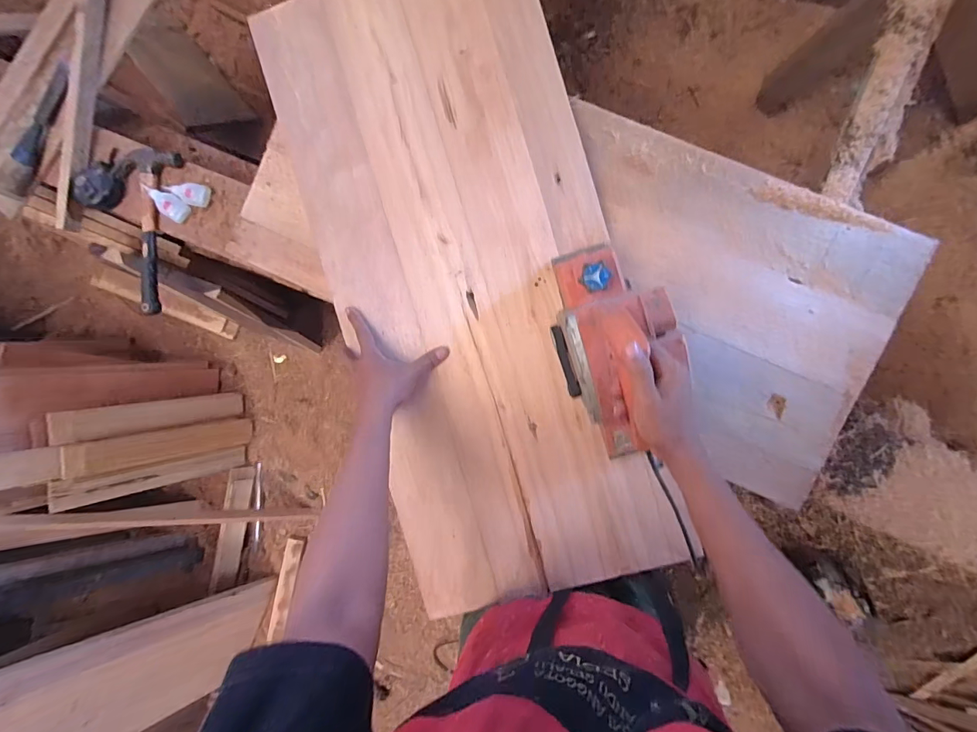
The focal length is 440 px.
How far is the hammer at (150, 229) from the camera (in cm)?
72.8
